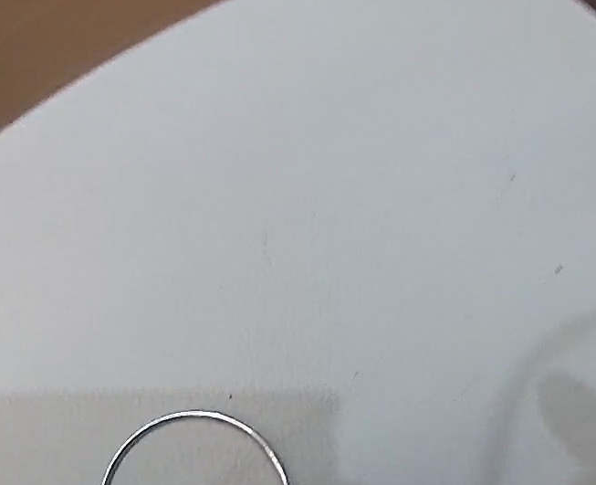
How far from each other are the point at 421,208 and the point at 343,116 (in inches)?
1.64

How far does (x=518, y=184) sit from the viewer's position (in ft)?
0.561

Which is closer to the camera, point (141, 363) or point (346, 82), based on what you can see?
point (141, 363)

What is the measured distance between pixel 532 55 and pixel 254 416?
0.169 m

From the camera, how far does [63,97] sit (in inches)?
7.66

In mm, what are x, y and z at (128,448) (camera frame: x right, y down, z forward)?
(-45, 52, 135)

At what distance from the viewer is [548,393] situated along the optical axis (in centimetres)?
14.0

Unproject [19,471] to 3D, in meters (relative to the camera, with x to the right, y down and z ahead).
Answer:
(-0.078, 0.059, 0.132)

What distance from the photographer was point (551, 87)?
0.192 metres

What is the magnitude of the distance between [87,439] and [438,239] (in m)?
0.114

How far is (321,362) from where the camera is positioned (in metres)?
0.145

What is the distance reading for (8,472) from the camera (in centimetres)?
13.1

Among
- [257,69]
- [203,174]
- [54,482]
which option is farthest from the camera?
[257,69]

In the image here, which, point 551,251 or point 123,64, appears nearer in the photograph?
point 551,251

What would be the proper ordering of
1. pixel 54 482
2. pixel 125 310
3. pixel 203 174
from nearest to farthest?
pixel 54 482
pixel 125 310
pixel 203 174

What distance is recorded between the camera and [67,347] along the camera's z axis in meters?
0.148

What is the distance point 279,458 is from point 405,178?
0.092 meters

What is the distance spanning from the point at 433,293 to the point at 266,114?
8.0 centimetres

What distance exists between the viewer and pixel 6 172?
17.9 cm

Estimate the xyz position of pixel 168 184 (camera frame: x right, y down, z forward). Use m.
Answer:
(-0.040, -0.019, 0.173)

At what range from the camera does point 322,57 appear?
0.646 ft

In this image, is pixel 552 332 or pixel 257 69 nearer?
pixel 552 332
